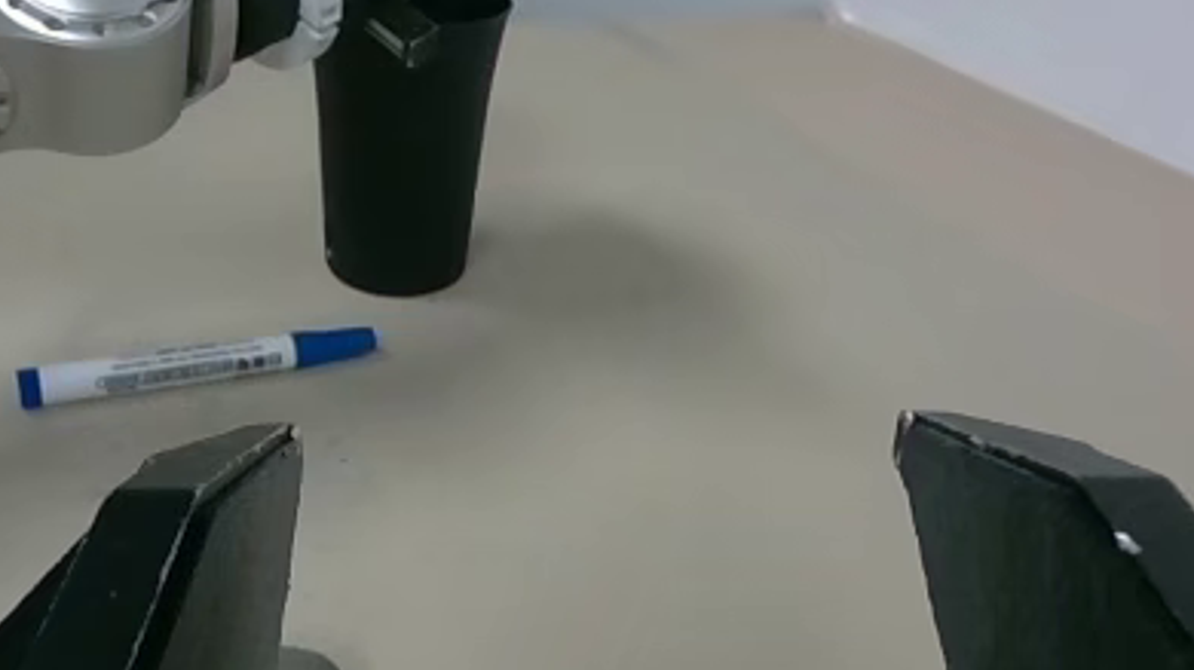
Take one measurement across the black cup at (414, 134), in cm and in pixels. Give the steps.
Real size ≈ 6.0 cm
Edges: (320, 118), (479, 146)
Size in the image = √((479 − 320)² + (146 − 118)²) = 161 px
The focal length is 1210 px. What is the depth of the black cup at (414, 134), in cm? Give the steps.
Depth = focal length × real size / size in the image = 1210 × 6.0 / 161 = 45.1 cm
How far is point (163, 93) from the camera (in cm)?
32.9
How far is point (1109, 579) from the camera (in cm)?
7.1
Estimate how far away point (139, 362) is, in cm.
39.6
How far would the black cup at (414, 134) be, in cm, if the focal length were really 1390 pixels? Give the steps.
Depth = focal length × real size / size in the image = 1390 × 6.0 / 161 = 51.8 cm
